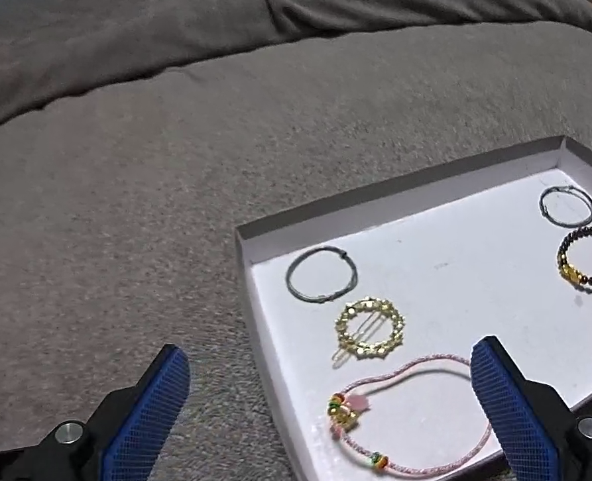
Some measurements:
[request] Tell me: the shallow white cardboard tray at 584,160 or pixel 310,421, which is nearer the camera?
[reply] Closer: pixel 310,421
[request] ok so pixel 352,389 and pixel 55,440, which one is further away from the camera in this shot
[reply] Probably pixel 352,389.
[request] I'm wondering how far pixel 348,14 is from the shallow white cardboard tray at 584,160.
[reply] Estimated: 51 centimeters.
[request] Please compute the straight-line distance between pixel 55,440 and pixel 310,421.
[reply] It's about 15 centimeters.
[request] Is the distance from the camera to pixel 280,419 smaller than the distance from the camera to pixel 348,14? Write 1 for yes and 0 for no.
[reply] 1
[request] Range to pixel 48,311?
[reply] It's roughly 29 centimeters from the lens.
[request] the camera and pixel 30,129 more than 120 centimeters apart? Write 1 for yes and 0 for no.
[reply] 0
